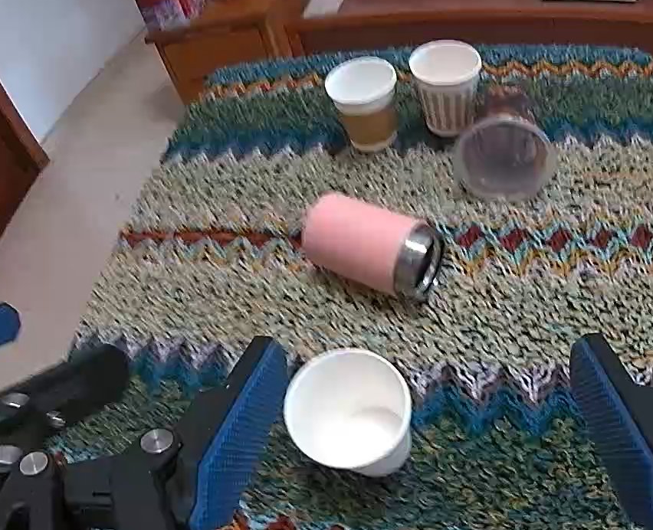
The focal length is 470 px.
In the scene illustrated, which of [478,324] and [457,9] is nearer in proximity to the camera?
[478,324]

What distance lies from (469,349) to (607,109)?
1.088 ft

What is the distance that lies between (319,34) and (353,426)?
141.0cm

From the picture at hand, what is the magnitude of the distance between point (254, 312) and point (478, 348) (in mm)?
197

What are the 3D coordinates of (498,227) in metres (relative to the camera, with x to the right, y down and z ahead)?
(0.151, -0.033, 0.398)

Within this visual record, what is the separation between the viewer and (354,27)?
138.4 centimetres

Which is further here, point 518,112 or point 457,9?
point 457,9

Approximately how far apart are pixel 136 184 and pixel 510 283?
166.0 cm

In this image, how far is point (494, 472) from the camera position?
289 mm

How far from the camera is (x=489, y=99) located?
413mm

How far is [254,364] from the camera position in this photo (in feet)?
0.360

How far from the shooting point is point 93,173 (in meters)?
1.867

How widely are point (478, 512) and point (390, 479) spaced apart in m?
0.065

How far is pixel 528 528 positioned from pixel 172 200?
0.492m

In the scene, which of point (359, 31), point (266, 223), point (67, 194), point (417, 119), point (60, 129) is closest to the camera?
point (266, 223)

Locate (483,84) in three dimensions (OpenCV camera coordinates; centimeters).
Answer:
(18.6, -22.0, 52.3)

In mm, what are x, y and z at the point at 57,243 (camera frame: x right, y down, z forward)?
(-1086, -53, 1668)

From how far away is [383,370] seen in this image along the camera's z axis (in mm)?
282

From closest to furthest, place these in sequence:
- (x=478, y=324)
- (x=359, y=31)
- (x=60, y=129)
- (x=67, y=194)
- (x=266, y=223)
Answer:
(x=478, y=324) < (x=266, y=223) < (x=359, y=31) < (x=67, y=194) < (x=60, y=129)

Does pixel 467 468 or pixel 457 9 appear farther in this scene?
pixel 457 9

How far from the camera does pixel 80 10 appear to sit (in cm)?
211.7

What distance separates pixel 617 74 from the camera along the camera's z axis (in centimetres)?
47.7

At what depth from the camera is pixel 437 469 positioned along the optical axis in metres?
0.303
